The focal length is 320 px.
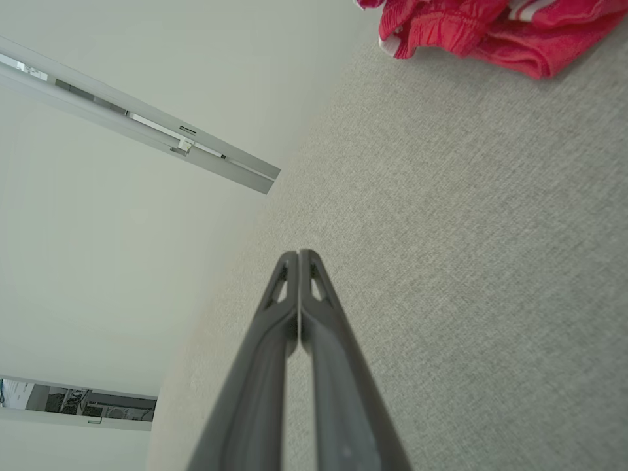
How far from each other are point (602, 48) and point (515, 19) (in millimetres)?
49

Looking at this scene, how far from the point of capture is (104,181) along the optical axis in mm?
702

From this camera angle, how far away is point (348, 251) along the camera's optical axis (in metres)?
0.249

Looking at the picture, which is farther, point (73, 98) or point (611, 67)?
point (73, 98)

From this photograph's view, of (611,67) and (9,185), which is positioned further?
(9,185)

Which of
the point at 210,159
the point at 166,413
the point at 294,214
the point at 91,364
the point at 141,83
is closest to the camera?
the point at 294,214

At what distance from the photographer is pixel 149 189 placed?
0.734 meters

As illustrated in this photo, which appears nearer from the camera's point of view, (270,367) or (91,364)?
(270,367)

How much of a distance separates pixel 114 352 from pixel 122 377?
14.4 centimetres

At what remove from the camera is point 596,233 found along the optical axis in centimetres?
13.2

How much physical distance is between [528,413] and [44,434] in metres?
1.215

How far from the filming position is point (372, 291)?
0.215 m

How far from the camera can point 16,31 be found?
51.4cm

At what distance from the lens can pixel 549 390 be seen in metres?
0.128

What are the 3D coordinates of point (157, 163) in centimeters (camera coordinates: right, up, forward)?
(-35.5, 16.5, 70.5)

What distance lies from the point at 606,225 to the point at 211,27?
66.8 cm

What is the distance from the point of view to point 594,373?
0.393ft

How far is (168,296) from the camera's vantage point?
933mm

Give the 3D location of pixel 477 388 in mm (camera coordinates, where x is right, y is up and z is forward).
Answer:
(72, -68, 148)

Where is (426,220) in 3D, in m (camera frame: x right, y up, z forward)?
(0.067, 0.009, 0.199)

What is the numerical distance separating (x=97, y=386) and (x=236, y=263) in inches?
41.05

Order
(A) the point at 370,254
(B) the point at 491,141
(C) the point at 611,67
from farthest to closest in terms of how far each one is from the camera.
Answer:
1. (A) the point at 370,254
2. (B) the point at 491,141
3. (C) the point at 611,67

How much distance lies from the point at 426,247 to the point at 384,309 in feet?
0.148
